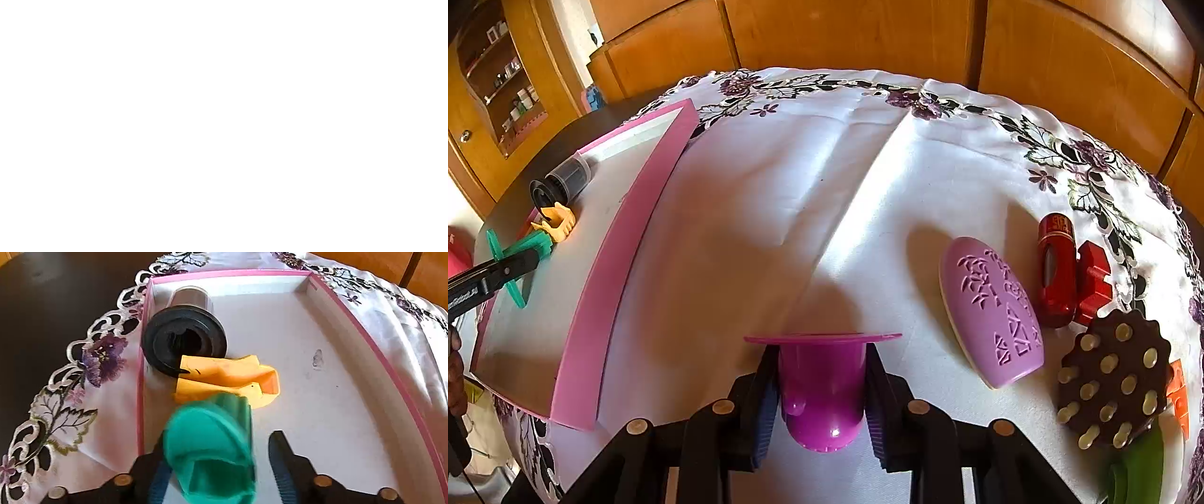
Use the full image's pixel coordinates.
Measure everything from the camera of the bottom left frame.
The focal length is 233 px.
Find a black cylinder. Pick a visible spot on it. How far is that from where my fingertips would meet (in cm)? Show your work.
Where the fingertips would meet: at (221, 435), depth ≈ 13.1 cm
Black cylinder: at (185, 337), depth ≈ 15.8 cm
Ahead = object depth - fingertip depth = 15.8 - 13.1 = 2.7 cm
Right of the fingertips ≈ -2.4 cm
Down from the fingertips ≈ -6.0 cm
Distance = √(ahead² + right² + down²) = √(2.7² + (-2.4)² + (-6.0)²) = 7.0 cm
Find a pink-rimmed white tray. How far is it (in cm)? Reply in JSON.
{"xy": [389, 371], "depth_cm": 15.5}
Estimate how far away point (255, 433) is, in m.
0.15
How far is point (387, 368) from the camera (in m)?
0.16
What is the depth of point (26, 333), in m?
0.22
